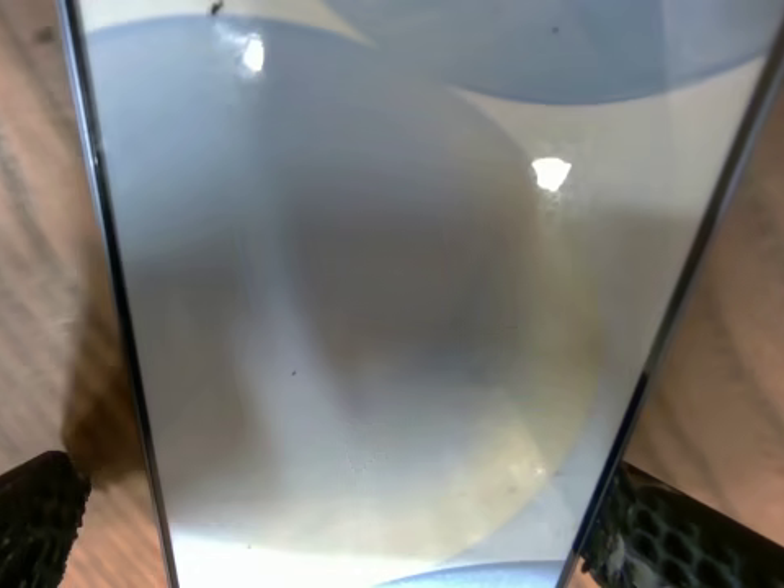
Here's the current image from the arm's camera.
How far apart sideways are the gripper tips and the phone @ column 414, row 182, and in what direction? No need to be exact.
1 centimeter to the right

the depth at the phone @ column 414, row 182?
A. 13 centimeters
B. 7 centimeters
B

Determine the vertical component, in the gripper camera image, of the phone @ column 414, row 182's offset from the gripper's pointing line.
A. 5 centimeters up
B. 5 centimeters down
A

